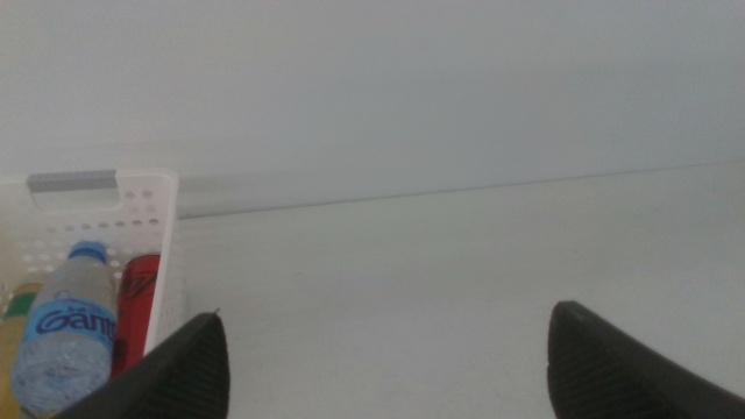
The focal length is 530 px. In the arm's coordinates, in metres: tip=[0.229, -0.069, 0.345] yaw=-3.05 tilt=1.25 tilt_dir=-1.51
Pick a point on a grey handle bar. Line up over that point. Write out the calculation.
Grey handle bar: at (73, 183)
Going straight down, the gripper lands: below the image
Gap right in the image ≈ -0.249 m
Gap up in the image ≈ 0.305 m
Image right, in the arm's axes = (cos(yaw), sin(yaw)) = (cos(-3.05), sin(-3.05)) = (-0.996, -0.091)
Image up, in the arm's axes = (-sin(yaw), cos(yaw)) = (0.091, -0.996)
Move = gap right × image right + gap up × image up = -0.249 × (-0.996, -0.091) + 0.305 × (0.091, -0.996) = (0.276, -0.281) m
Goal = tip + move = (0.229, -0.069) + (0.276, -0.281) = (0.505, -0.350) m
Distance to move = √(0.276² + (-0.281)²) = 0.394 m
Lined up before moving (within 0.02 m)? 0.394 ≥ 0.02, so no
